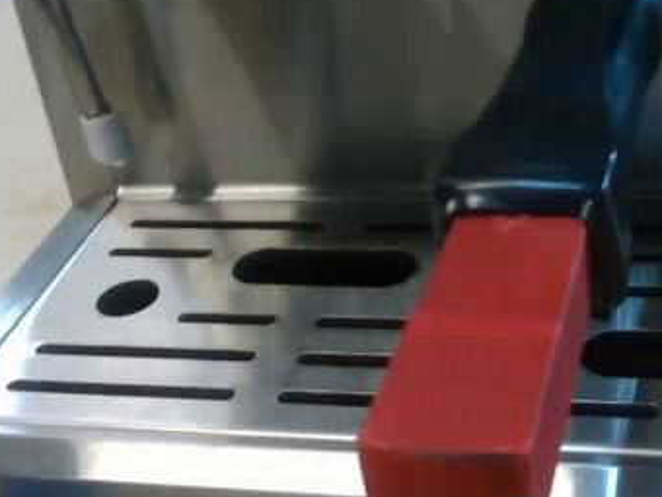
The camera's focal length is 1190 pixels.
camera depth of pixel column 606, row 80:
18.8 cm.
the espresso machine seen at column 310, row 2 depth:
35.8 cm.
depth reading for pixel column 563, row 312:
14.8 cm.
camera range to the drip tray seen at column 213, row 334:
33.8 cm.
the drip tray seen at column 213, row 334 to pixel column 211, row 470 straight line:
5.2 cm.
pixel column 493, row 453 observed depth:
13.1 cm.
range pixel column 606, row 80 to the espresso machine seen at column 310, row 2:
18.2 cm.
